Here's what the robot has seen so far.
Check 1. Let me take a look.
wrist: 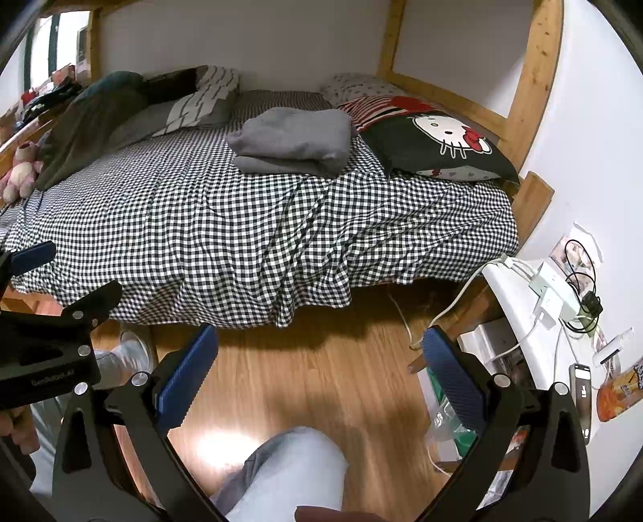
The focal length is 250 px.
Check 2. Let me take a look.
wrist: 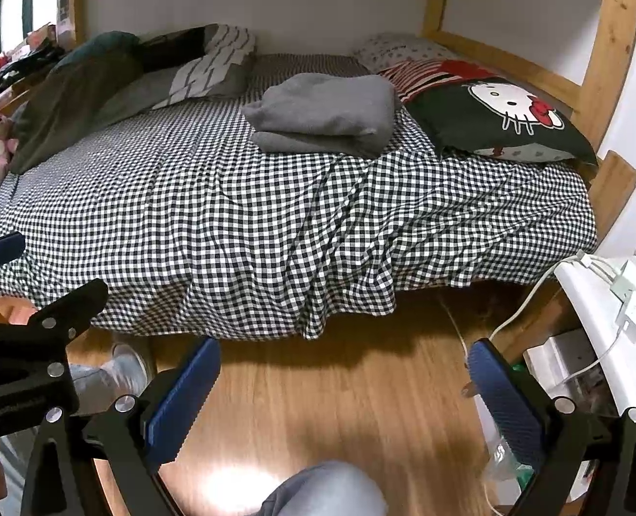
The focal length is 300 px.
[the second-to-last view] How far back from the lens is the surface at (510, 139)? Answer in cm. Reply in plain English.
Around 50.7cm.
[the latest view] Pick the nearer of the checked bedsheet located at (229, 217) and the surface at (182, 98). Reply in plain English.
The checked bedsheet located at (229, 217) is closest.
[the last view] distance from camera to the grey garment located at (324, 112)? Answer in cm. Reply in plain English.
About 43.8cm.
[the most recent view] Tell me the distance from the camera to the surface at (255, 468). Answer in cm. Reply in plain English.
Roughly 54.0cm from the viewpoint.
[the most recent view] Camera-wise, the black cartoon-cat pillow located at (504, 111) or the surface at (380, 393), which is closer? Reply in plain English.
The black cartoon-cat pillow located at (504, 111), by the look of it.
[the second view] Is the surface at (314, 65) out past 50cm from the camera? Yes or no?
yes
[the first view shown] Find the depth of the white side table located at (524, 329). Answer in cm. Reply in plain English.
Approximately 27.8cm.
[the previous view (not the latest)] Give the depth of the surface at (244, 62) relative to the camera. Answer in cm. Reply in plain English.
Depth: 104.1cm.
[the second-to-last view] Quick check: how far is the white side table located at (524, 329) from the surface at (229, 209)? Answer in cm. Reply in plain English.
Straight line: 54.7cm.
